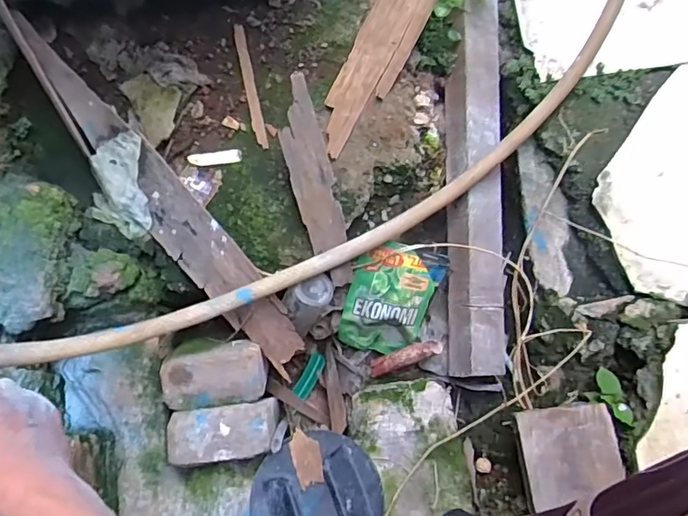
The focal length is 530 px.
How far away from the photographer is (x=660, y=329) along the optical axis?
54.6 centimetres

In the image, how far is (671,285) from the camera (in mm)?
568

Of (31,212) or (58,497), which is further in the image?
(31,212)

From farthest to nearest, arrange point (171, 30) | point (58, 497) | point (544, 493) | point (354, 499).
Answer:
point (171, 30)
point (354, 499)
point (544, 493)
point (58, 497)

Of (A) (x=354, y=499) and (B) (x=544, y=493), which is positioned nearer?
(B) (x=544, y=493)

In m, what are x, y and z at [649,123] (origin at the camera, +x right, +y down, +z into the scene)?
(0.356, -0.157, 0.617)

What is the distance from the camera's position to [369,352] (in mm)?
681

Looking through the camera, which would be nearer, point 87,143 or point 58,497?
point 58,497

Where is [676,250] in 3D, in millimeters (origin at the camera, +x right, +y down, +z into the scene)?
(352, -8, 562)

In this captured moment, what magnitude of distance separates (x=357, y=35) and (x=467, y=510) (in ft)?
1.768

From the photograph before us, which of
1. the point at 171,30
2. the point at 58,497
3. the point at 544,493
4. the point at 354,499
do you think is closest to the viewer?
the point at 58,497

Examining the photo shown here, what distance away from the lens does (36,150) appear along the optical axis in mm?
582

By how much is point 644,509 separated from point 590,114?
0.521 meters

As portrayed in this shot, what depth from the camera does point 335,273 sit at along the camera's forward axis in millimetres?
603

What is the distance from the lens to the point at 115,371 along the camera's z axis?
595mm

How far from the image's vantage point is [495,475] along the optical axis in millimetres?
573

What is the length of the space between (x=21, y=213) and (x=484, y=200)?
495mm

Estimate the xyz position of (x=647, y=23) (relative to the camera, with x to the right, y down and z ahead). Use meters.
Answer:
(0.368, -0.284, 0.641)

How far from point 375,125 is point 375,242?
131mm

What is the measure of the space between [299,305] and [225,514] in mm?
235

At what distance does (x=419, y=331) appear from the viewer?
2.118 ft

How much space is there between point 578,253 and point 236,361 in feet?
1.343

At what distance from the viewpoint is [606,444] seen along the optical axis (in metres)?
0.504
